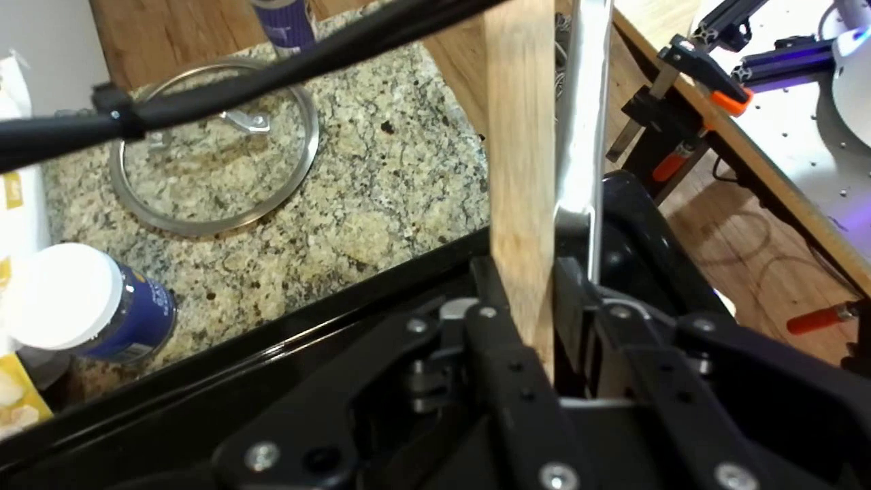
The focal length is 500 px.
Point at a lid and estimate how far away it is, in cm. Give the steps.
Position in the image: (62, 297)
Opposite edges: (16, 273), (108, 322)
Size in pixels = √((108 − 16)² + (322 − 273)²) = 104 px
True size ≈ 6.4 cm
Depth = focal length × true size / size in pixels = 500 × 6.4 / 104 = 30.8 cm
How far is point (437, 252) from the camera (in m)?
0.329
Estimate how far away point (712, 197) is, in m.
1.434
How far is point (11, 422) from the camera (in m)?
0.308
